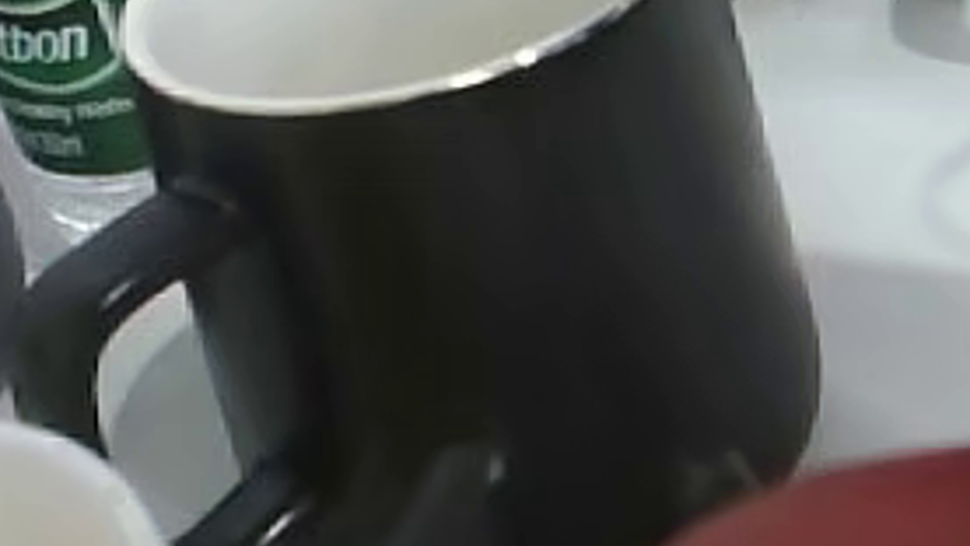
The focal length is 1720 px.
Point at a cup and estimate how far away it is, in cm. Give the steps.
Pixel: (463, 204)
Opposite edges: (21, 357), (768, 158)
Size in the image = sqrt((768 - 21)^2 + (357 - 158)^2) = 773 px
Actual size ≈ 9.8 cm
Depth = focal length * actual size / size in the image = 1720 * 9.8 / 773 = 21.8 cm
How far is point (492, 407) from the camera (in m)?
0.212
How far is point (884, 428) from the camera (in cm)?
25.1
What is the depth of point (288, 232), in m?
0.205
